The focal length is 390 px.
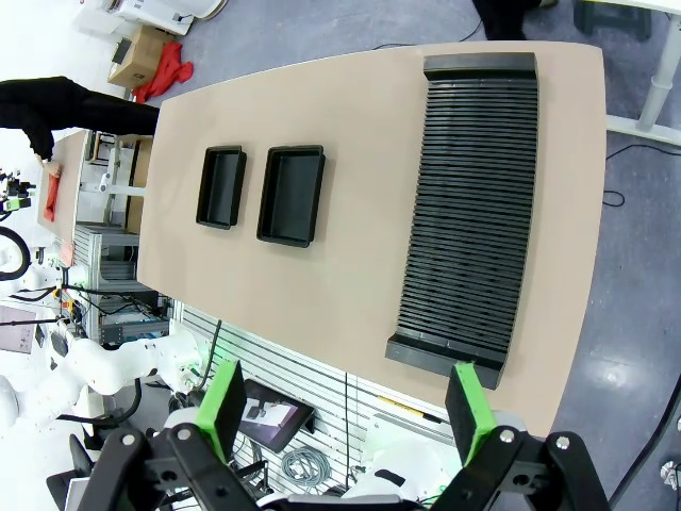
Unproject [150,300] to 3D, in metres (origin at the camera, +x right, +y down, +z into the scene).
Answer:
(-1.295, 0.241, 2.377)

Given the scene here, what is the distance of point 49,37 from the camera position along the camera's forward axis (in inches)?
88.24

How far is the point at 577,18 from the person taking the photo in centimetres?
106.0

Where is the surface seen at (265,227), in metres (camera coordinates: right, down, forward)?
(-0.154, -0.078, 0.769)

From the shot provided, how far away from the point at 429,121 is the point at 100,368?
0.974 m

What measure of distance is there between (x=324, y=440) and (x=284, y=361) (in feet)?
0.735

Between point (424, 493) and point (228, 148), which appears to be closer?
point (424, 493)

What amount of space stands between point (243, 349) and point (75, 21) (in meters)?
3.553

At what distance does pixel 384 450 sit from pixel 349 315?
313 millimetres

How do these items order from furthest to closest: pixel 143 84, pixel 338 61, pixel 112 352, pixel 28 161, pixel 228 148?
pixel 143 84 → pixel 28 161 → pixel 112 352 → pixel 228 148 → pixel 338 61

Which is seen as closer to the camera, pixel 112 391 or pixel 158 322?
pixel 112 391

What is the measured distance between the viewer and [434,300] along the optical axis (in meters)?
0.564

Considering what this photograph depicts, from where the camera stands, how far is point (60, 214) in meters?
1.777

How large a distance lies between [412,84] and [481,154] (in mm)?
191

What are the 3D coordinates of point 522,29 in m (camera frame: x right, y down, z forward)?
(0.757, -0.979, 1.241)

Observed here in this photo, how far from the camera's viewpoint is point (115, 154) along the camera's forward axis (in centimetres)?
223.5

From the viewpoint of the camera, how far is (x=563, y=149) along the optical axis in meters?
0.466

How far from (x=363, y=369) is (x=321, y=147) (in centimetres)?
40.8

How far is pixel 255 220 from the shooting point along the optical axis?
811 mm

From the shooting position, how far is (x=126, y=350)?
96.5 cm

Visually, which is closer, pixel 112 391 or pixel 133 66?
pixel 112 391

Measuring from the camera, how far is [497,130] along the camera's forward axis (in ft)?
1.656

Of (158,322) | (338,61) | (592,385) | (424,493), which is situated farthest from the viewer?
(158,322)
